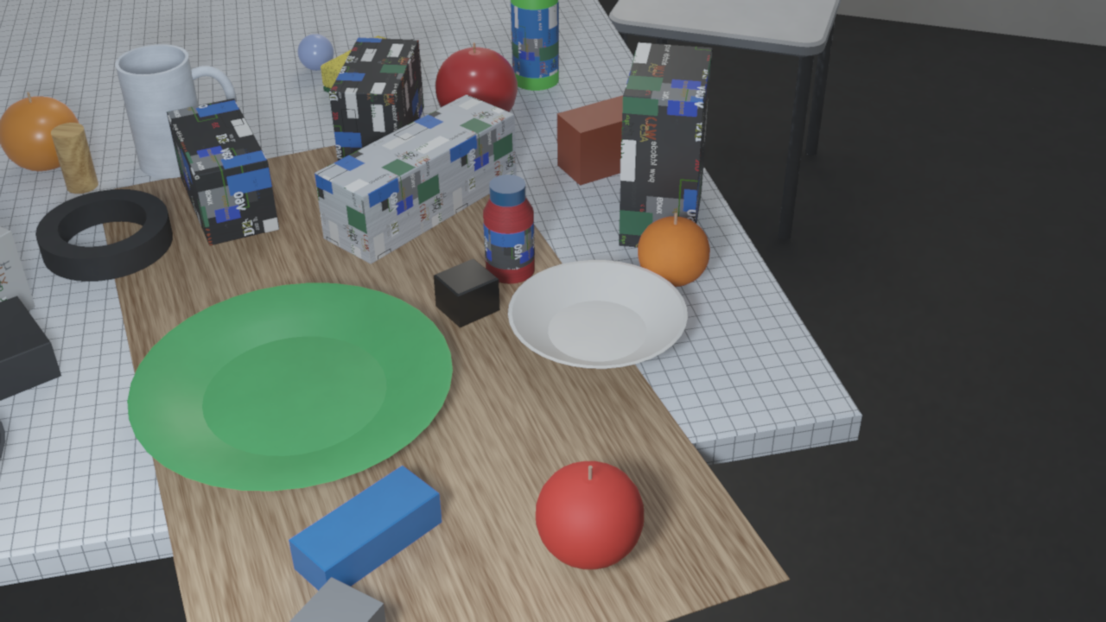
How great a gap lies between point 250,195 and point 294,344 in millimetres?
179

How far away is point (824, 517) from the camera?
2057 millimetres

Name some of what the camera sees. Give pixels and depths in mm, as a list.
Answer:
- mug (160, 99): 1162 mm
- plate (597, 314): 1026 mm

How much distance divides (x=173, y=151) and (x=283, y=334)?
0.970 feet

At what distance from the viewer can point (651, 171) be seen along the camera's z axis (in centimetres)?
106.1

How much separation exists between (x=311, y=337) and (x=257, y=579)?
0.25 metres

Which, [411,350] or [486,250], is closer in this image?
[411,350]

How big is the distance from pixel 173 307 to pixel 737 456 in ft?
1.58

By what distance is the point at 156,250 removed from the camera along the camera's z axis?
1.09 metres

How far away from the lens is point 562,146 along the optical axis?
1202 mm

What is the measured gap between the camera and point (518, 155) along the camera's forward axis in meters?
1.24

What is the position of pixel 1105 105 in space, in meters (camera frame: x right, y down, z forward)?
(1.408, -0.523, 3.184)

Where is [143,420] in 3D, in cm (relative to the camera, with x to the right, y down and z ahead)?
(-29.7, 7.9, 90.6)

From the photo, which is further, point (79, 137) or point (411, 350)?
point (79, 137)

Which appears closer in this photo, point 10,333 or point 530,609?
point 530,609

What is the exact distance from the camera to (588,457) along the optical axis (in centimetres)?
89.7

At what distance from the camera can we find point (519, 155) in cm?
124.2

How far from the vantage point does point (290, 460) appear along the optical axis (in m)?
0.89
